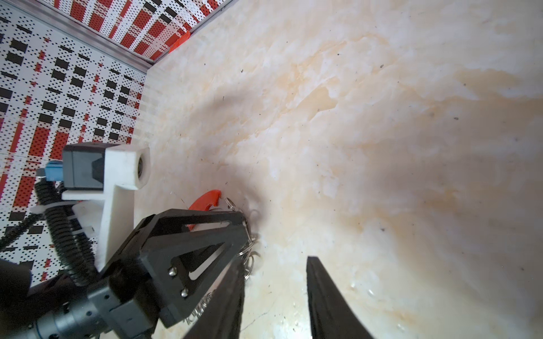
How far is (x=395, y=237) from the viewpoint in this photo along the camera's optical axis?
0.423ft

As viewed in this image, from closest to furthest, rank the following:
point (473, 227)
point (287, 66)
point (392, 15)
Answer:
point (473, 227), point (392, 15), point (287, 66)

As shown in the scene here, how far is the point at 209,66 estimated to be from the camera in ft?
1.11

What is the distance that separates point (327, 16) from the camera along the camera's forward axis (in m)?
0.20

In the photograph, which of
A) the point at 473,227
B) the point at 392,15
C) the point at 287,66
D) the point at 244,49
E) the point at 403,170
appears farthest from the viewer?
the point at 244,49

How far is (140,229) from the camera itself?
17.7 centimetres

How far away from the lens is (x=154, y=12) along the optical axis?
45.1 centimetres

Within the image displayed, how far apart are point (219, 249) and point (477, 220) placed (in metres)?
0.20

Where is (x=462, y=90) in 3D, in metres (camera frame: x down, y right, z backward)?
(-0.045, 0.120, -0.121)

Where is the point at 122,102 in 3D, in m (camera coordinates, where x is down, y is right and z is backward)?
(-0.185, -0.479, -0.597)

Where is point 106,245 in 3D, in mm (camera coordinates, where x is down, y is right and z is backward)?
(55, -125, -141)

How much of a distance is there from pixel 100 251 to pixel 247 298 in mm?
134

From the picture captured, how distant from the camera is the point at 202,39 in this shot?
0.38m

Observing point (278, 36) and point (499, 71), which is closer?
point (499, 71)

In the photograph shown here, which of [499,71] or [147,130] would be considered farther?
[147,130]

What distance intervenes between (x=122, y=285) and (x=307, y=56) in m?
0.25

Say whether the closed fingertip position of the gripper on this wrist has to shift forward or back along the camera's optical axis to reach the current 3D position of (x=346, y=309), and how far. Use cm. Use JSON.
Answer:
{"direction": "back", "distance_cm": 3.0}

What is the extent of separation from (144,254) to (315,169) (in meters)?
0.15

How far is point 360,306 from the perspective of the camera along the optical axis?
0.13 m

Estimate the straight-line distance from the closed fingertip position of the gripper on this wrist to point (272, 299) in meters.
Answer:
0.11

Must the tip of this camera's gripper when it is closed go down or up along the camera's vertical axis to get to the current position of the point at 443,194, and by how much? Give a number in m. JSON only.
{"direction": "up", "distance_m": 0.034}

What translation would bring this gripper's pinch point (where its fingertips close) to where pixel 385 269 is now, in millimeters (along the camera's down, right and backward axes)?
(16, 76, -35)

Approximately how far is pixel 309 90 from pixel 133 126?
25.86 inches

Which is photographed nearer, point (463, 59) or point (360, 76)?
point (463, 59)

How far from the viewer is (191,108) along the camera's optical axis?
35.6 centimetres

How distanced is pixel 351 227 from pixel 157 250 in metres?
0.15

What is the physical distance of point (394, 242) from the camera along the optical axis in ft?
0.42
